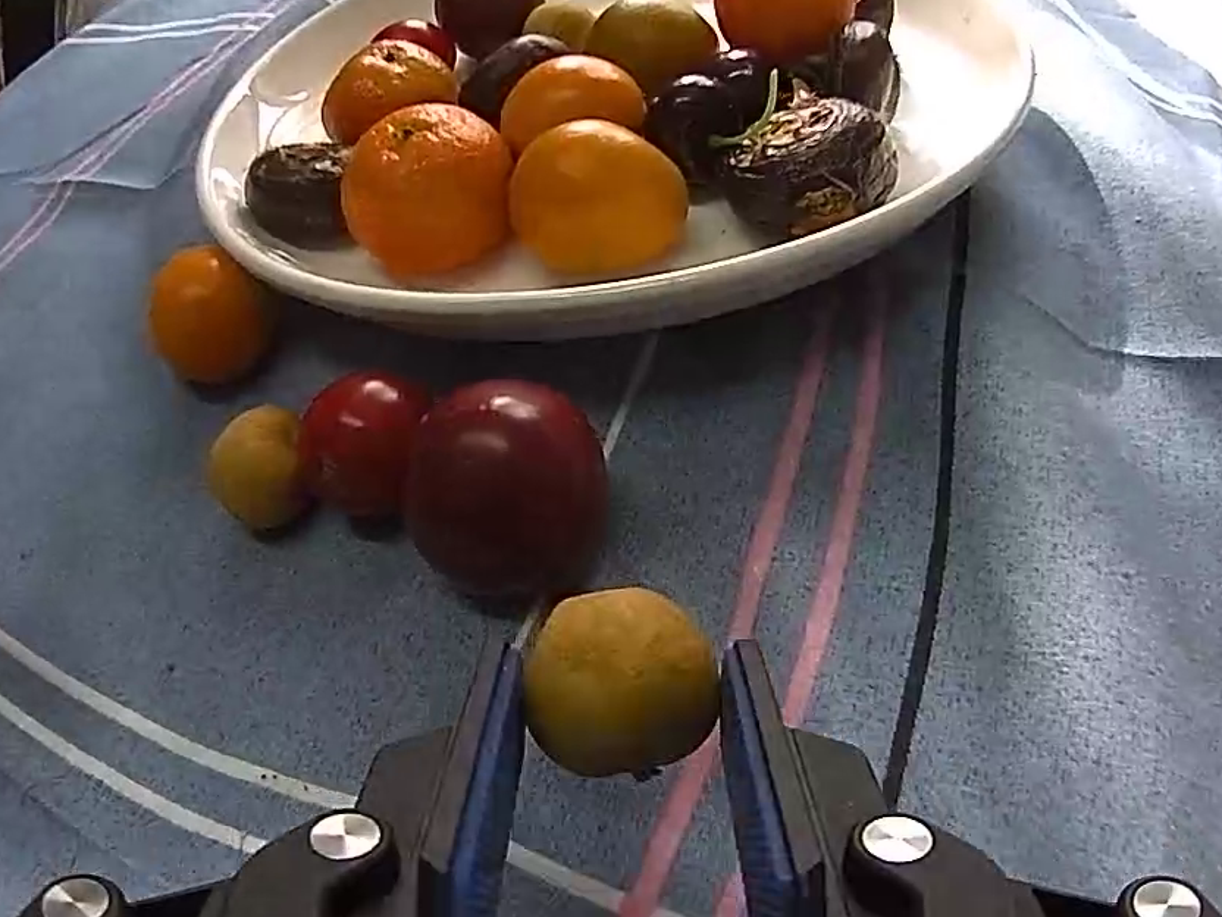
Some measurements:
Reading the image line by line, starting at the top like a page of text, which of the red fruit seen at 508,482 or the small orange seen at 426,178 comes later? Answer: The red fruit.
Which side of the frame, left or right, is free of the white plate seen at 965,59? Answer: Left.
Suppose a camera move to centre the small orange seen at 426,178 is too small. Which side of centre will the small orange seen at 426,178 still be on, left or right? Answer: Left.
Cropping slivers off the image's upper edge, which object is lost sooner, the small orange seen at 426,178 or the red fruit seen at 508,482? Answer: The small orange.
